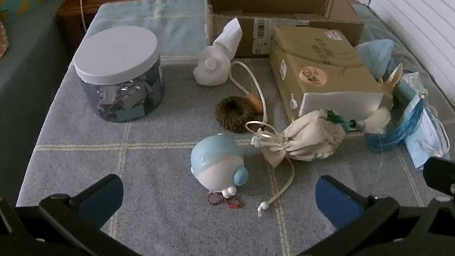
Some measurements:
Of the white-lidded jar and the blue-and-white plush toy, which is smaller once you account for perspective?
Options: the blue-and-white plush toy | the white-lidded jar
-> the blue-and-white plush toy
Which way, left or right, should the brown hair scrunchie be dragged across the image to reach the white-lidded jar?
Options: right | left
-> left
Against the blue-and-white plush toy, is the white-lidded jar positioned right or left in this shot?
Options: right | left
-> left
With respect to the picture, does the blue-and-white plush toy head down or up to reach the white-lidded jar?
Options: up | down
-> up
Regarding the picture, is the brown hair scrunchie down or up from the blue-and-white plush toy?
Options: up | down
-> up
